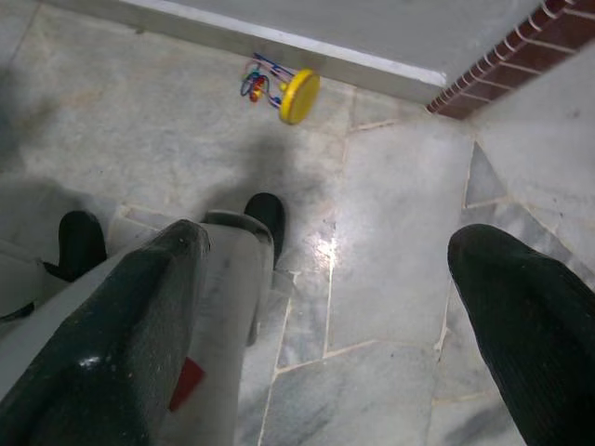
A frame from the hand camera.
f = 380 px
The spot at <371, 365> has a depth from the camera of 24.8 in.
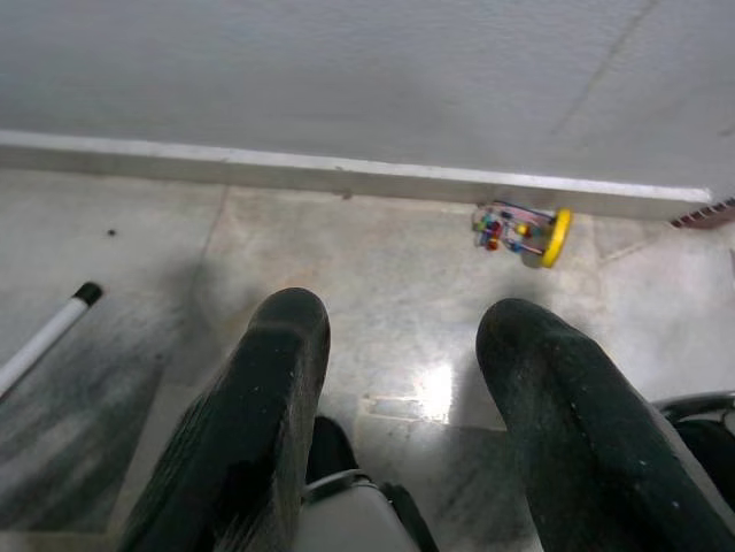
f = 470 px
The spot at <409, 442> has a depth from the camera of 24.7 in.
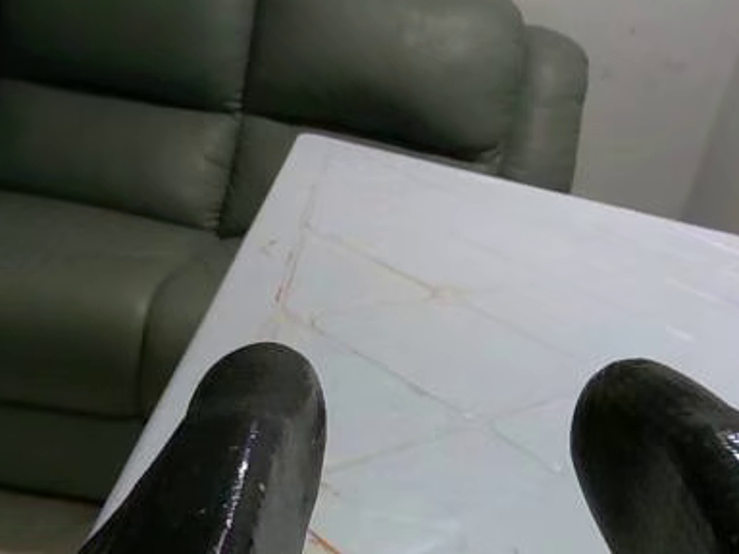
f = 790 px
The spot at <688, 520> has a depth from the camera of 2.8 in.
